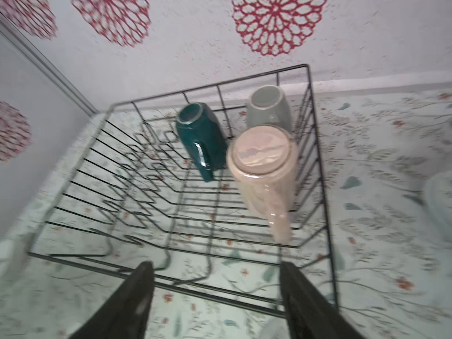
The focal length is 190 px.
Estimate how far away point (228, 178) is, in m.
0.395
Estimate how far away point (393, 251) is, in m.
0.251
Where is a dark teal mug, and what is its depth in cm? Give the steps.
Location: (197, 124)
Edges: (186, 150), (221, 130)
Apparent size = √((221 − 186)² + (150 − 130)²) = 40 px
Physical size ≈ 7.0 cm
Distance from the camera = focal length × physical size / apparent size = 190 × 7.0 / 40 = 33.2 cm
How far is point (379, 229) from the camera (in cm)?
26.8
